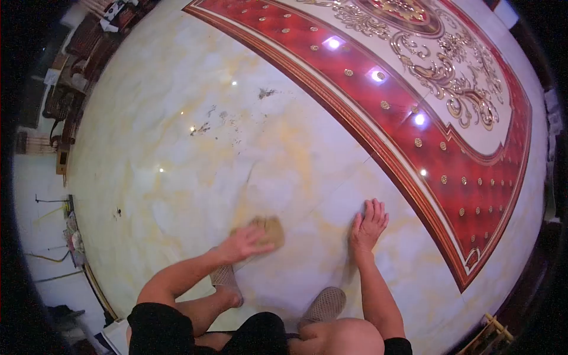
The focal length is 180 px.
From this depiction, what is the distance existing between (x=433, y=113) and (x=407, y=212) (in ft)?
1.177

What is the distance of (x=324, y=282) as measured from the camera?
1.622 feet

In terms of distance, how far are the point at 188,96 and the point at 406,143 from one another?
0.817 meters

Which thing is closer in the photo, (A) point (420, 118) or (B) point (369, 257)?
(B) point (369, 257)

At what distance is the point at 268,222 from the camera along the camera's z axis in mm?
510

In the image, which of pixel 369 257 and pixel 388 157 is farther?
pixel 388 157

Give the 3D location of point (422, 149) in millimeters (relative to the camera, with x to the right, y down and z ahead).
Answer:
(424, -84, 467)

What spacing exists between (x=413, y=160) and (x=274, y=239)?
19.51 inches

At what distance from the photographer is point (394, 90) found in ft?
1.571

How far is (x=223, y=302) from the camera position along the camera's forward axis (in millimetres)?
477

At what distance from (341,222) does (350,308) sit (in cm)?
32.4

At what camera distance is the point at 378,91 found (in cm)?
49.0

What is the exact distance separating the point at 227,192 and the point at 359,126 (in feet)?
1.511

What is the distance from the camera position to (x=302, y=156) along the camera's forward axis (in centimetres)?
52.1

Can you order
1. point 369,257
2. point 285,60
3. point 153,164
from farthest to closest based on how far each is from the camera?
1. point 153,164
2. point 285,60
3. point 369,257

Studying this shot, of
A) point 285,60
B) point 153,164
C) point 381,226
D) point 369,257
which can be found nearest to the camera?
point 369,257

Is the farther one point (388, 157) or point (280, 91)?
point (280, 91)

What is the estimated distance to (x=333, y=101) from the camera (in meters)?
0.516

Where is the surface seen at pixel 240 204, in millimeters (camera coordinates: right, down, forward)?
(-161, 91, 559)

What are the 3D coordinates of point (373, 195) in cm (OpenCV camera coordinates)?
(24.0, 5.5, 48.9)

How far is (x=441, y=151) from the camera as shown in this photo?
0.454 m

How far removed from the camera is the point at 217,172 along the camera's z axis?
1.882ft

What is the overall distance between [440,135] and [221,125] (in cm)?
76.5
